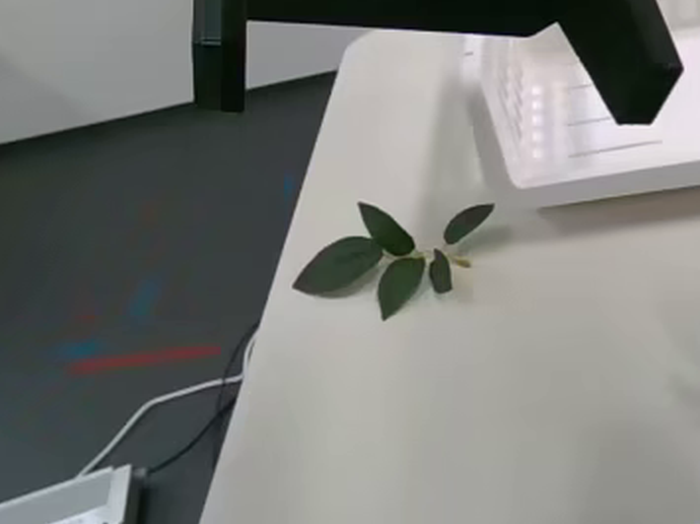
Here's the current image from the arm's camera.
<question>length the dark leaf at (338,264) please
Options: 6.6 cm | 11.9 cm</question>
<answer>6.6 cm</answer>
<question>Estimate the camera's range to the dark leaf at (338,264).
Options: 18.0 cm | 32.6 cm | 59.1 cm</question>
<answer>59.1 cm</answer>
